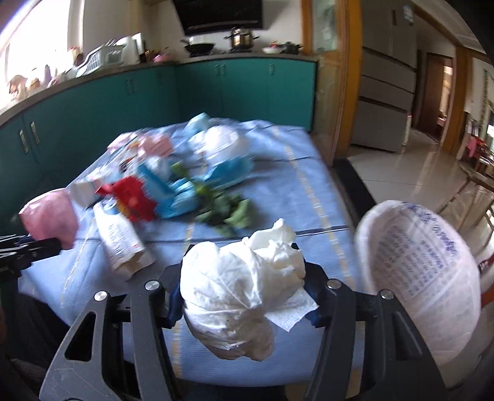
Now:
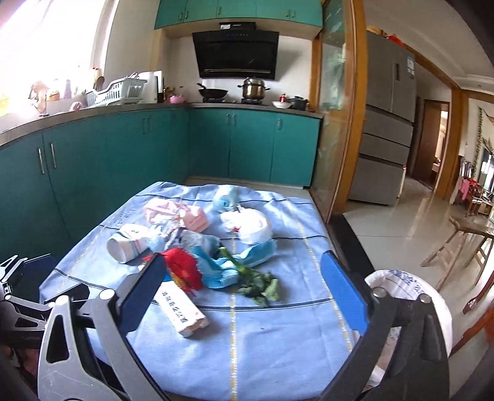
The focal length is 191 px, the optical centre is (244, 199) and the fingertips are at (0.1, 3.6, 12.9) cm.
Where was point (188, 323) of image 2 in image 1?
[124, 259]
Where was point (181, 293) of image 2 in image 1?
[125, 224]
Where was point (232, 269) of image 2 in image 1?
[187, 190]
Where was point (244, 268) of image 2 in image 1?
[202, 188]
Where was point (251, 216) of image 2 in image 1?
[218, 132]
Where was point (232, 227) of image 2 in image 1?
[200, 151]
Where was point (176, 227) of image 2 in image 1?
[134, 155]
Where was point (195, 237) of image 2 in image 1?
[151, 161]
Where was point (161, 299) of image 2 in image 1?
[105, 235]
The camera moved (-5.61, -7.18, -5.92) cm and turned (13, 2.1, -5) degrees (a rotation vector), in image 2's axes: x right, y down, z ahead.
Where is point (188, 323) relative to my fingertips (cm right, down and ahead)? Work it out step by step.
Same point in image 1: (124, 259)
Lens distortion: too large to triangulate
Depth by eye ≈ 18.6 cm
Right of the camera ≈ -6.7 cm
Down from the camera ≈ 14.8 cm
Offset = (right, down, depth) - fingertips = (-6.7, 14.8, 18.6) - (0.1, 3.6, 12.9) = (-6.8, 11.2, 5.7) cm
Would closing now pinch that exact spot? no
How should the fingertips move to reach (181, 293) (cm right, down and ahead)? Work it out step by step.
Same point in image 1: (125, 224)
Lens distortion: too large to triangulate
Depth by eye ≈ 22.6 cm
Right of the camera ≈ -8.5 cm
Down from the camera ≈ 12.7 cm
Offset = (right, down, depth) - fingertips = (-8.5, 12.7, 22.6) - (0.1, 3.6, 12.9) = (-8.6, 9.1, 9.7) cm
Would closing now pinch that exact spot? no
